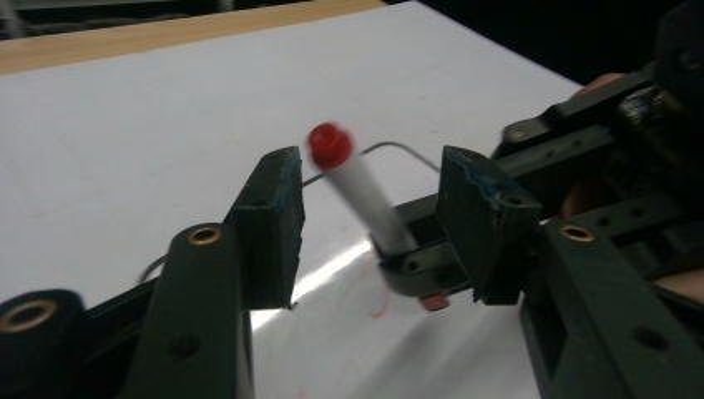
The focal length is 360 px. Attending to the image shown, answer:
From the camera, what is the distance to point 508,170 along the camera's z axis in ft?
0.424

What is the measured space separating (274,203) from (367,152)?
0.202 meters

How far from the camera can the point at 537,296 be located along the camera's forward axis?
0.078 meters

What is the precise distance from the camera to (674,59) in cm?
10.5

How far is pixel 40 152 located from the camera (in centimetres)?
22.1

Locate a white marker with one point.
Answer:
(361, 195)

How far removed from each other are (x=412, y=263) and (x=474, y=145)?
219 millimetres

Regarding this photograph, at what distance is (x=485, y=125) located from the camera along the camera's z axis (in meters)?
0.333

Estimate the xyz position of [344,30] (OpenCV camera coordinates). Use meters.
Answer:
(-0.007, -0.200, 0.427)

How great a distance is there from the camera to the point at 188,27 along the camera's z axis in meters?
0.385

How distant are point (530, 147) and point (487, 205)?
0.216ft

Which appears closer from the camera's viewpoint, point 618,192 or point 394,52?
point 618,192

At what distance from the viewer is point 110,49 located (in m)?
0.323

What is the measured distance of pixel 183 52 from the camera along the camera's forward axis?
1.084ft

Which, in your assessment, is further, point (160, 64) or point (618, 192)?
point (160, 64)

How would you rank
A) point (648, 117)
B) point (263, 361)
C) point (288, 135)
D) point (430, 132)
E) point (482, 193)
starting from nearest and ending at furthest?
point (482, 193) → point (648, 117) → point (263, 361) → point (288, 135) → point (430, 132)

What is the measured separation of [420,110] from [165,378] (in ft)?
1.043

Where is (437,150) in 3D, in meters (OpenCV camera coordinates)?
(0.071, -0.040, 0.294)
